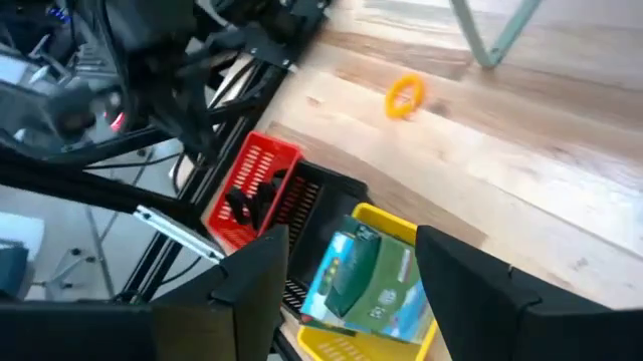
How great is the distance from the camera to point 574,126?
287 mm

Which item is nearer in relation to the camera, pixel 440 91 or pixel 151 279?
pixel 440 91

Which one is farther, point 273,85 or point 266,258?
point 273,85

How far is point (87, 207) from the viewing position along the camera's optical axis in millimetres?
3123

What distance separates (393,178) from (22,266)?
10.208ft

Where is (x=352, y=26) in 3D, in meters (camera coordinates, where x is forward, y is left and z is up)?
(0.500, -0.047, 0.239)

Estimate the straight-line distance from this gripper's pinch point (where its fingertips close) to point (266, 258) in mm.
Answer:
38

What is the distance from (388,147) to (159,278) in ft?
1.54

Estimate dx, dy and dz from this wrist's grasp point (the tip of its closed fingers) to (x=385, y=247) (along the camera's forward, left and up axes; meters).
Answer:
(0.128, -0.036, -0.029)

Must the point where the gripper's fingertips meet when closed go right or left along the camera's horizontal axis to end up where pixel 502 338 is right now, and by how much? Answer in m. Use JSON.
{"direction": "right", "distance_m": 0.024}

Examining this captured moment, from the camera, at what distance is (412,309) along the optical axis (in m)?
0.25

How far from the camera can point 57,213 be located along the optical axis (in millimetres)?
3478

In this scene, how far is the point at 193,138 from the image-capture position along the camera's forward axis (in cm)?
30.2

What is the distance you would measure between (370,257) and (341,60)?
35.0 cm

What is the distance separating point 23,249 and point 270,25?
301.6 cm

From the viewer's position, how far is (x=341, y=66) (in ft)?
1.60

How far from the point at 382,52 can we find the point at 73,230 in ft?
12.05

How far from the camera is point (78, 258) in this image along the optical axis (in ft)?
9.14

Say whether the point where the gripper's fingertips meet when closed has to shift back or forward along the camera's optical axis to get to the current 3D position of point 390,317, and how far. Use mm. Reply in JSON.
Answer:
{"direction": "forward", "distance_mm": 134}

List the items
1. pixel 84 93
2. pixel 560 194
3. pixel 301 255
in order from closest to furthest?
pixel 84 93 < pixel 560 194 < pixel 301 255

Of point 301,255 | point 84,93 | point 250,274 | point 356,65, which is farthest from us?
point 356,65

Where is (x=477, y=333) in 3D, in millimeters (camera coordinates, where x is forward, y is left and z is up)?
(71, -34, -33)

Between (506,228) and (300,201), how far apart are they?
0.23 metres

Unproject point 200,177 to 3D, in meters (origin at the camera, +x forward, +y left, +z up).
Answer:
(0.602, 0.224, 0.007)

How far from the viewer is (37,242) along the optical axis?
2.95 m

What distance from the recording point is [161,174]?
0.69 metres

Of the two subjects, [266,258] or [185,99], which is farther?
[185,99]
